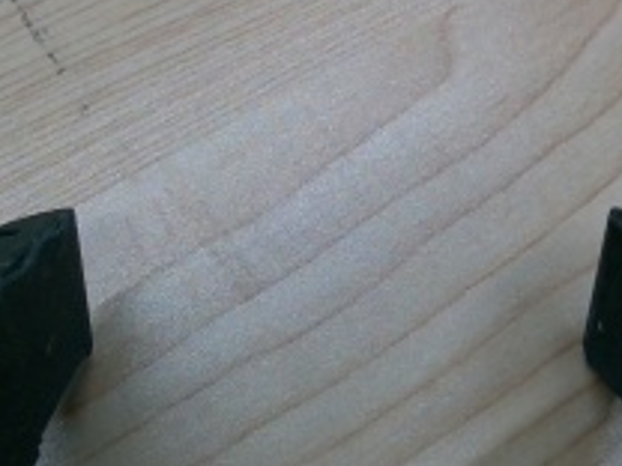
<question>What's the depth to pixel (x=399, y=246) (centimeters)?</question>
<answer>Pixel (x=399, y=246) sits about 11.1 centimeters away.</answer>
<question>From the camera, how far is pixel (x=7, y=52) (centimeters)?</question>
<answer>Pixel (x=7, y=52) sits about 12.6 centimeters away.</answer>
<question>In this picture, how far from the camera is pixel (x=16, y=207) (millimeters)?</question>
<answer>111 millimeters, roughly.</answer>
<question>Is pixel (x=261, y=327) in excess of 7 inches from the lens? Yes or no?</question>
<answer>No.</answer>
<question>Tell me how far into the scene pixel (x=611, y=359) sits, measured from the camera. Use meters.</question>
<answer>Approximately 0.095 meters.</answer>
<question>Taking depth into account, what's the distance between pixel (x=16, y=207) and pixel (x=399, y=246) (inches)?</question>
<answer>About 2.6 inches.</answer>
